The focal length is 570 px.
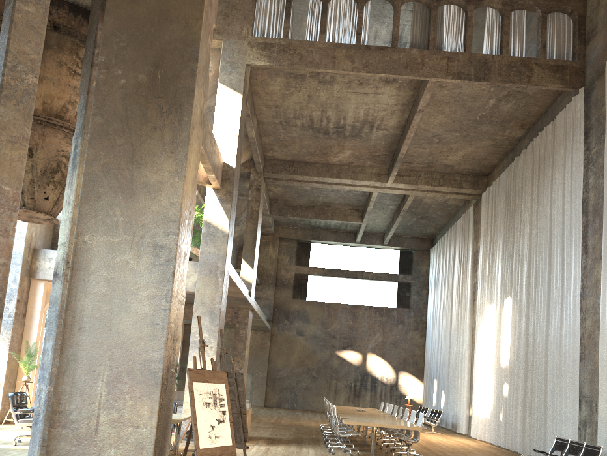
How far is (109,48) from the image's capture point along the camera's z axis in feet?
21.6

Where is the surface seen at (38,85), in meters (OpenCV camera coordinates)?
(-3.72, -1.97, 8.40)

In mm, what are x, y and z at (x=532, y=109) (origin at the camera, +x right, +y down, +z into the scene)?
(6285, -3192, 16290)

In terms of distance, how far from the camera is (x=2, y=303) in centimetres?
531

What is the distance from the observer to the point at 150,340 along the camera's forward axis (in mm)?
5754

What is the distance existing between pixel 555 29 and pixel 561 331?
7.38m

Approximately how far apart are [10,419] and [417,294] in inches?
843

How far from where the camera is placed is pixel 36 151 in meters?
8.57

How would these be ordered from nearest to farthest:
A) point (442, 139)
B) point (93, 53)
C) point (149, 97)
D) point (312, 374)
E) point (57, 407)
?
point (57, 407) < point (149, 97) < point (93, 53) < point (442, 139) < point (312, 374)

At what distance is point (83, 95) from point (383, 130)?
39.0 ft

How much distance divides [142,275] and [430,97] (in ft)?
39.6

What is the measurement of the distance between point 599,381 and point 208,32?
9539mm

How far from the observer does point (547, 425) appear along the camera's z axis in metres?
13.1

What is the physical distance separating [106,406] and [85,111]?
3.91 m

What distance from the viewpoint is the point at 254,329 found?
28795 millimetres

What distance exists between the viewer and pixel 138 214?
20.0ft

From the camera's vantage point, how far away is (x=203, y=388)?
5773 mm

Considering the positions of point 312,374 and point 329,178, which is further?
point 312,374

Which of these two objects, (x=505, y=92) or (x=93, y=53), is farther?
(x=505, y=92)

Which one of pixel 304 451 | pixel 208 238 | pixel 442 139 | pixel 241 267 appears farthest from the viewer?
pixel 241 267

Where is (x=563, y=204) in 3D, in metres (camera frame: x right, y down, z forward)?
(6.19, -0.54, 13.84)

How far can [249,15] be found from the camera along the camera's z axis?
14.5 meters

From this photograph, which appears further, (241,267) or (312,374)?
(312,374)
